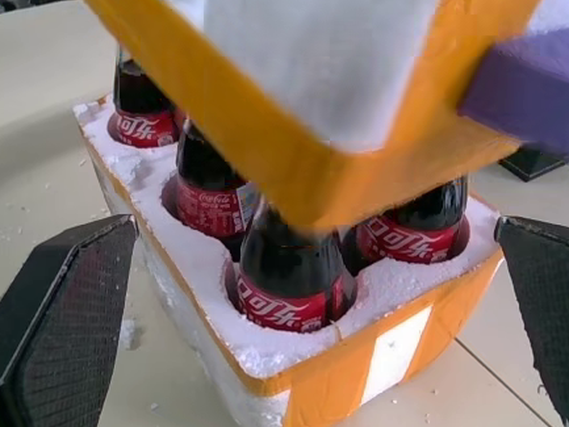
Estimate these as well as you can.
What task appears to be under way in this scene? A foam lid appears to be being removed from or placed onto a foam box of bottled drinks.
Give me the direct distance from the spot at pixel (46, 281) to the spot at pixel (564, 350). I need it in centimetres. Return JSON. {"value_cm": 7.9}
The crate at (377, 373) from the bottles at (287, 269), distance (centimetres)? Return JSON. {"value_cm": 9.9}
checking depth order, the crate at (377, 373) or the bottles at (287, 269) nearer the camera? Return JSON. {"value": "bottles"}
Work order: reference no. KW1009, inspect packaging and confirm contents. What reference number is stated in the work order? KW1009
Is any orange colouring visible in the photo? Yes, there is.
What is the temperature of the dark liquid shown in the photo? The photo cannot show that.
